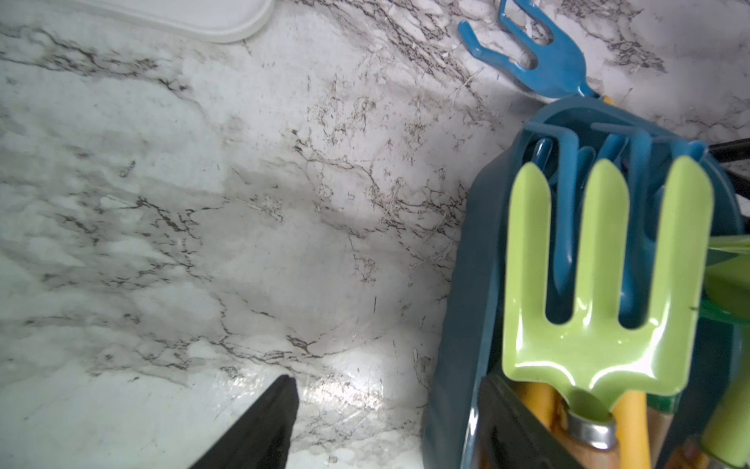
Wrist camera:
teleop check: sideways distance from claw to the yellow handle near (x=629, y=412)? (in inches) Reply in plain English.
The lateral shift required before the jaws line up with the yellow handle near (x=629, y=412) is 5 inches right.
